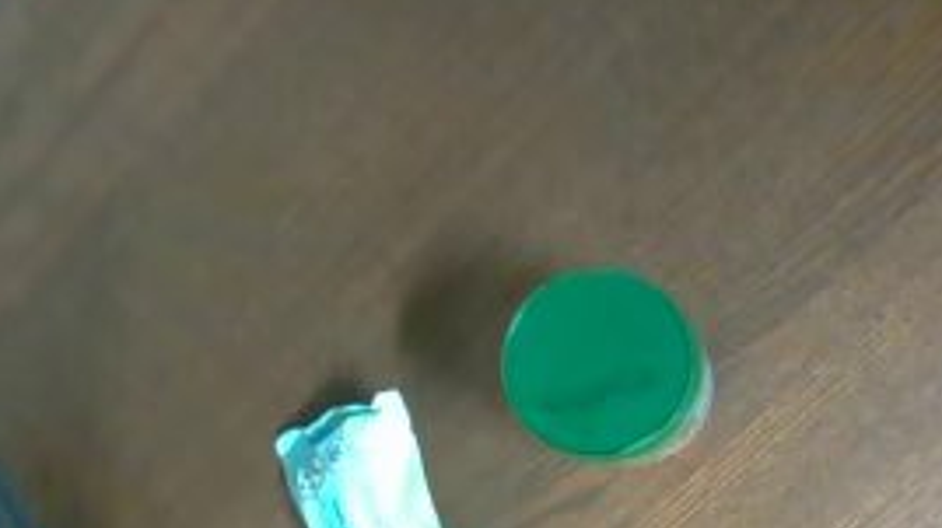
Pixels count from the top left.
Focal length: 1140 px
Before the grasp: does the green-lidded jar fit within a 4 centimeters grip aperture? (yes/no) no
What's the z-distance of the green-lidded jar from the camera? 38.9 centimeters
